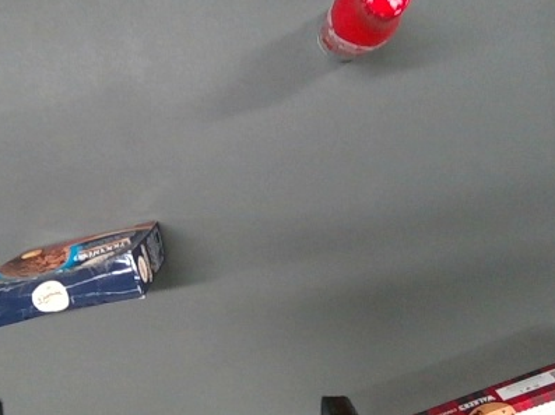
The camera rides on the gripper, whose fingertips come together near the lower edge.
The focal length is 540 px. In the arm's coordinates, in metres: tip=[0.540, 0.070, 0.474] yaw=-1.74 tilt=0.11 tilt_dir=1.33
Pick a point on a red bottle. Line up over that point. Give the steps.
Red bottle: pixel (341, 37)
Where the gripper would land: (227, 215)
Gap right in the image ≈ 0.098 m
Gap up in the image ≈ 0.158 m
Image right, in the arm's axes = (cos(yaw), sin(yaw)) = (cos(-1.74), sin(-1.74)) = (-0.168, -0.986)
Image up, in the arm's axes = (-sin(yaw), cos(yaw)) = (0.986, -0.168)
Move = gap right * image right + gap up * image up = 0.098 * (-0.168, -0.986) + 0.158 * (0.986, -0.168) = (0.139, -0.123) m
Goal = tip + move = (0.540, 0.070) + (0.139, -0.123) = (0.679, -0.053) m
Distance to move = sqrt(0.139^2 + (-0.123)^2) = 0.186 m
Lined up already (within 0.02 m)? 0.186 >= 0.02, so no
